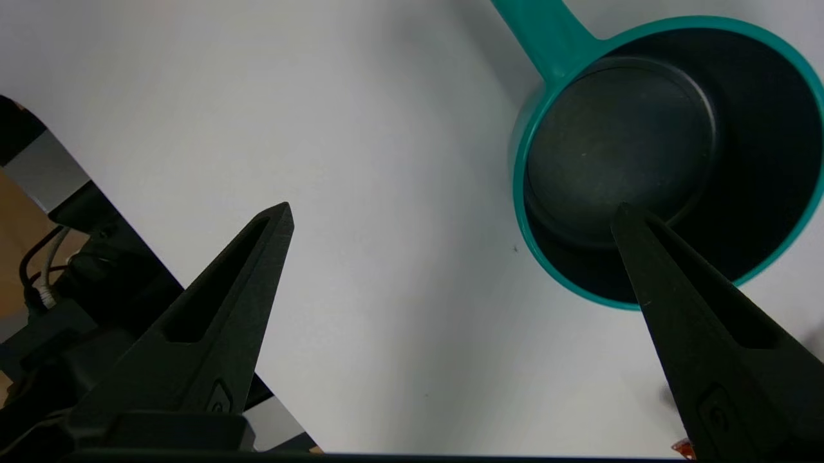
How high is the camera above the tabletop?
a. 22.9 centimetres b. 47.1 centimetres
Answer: a.
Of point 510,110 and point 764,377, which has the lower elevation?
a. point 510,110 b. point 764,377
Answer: a.
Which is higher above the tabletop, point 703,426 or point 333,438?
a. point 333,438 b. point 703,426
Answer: b.
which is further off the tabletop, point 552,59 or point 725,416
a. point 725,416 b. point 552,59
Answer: a.
